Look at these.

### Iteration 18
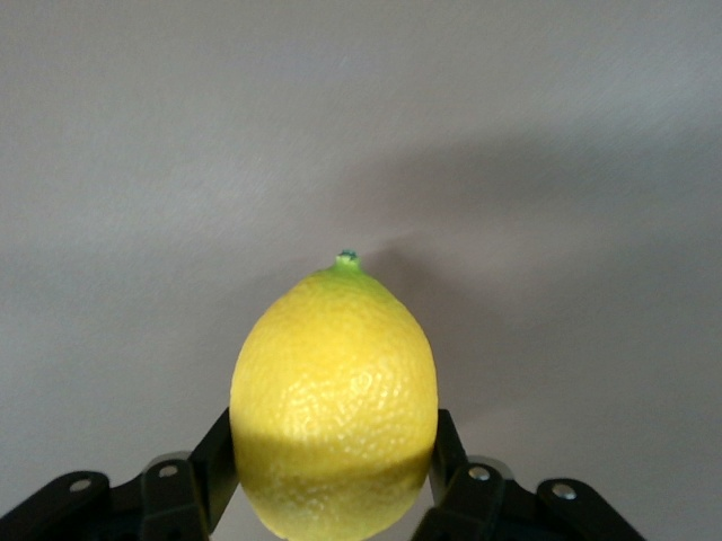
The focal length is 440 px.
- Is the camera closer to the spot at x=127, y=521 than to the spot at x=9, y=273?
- yes

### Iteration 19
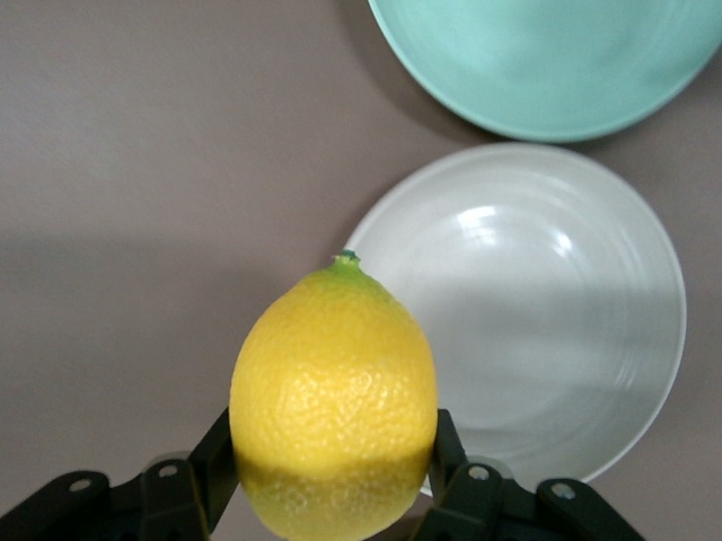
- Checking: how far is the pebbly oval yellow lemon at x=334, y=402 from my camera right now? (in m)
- Estimated at 0.116m.
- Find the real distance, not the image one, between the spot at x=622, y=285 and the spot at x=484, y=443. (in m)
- ~0.120m
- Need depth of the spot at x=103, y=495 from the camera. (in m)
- I'd estimate 0.103m.
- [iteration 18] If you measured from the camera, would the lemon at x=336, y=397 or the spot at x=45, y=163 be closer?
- The lemon at x=336, y=397, by the look of it.
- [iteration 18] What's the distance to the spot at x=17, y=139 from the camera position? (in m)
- It's about 0.175m away.
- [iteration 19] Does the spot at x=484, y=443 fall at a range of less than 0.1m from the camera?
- no
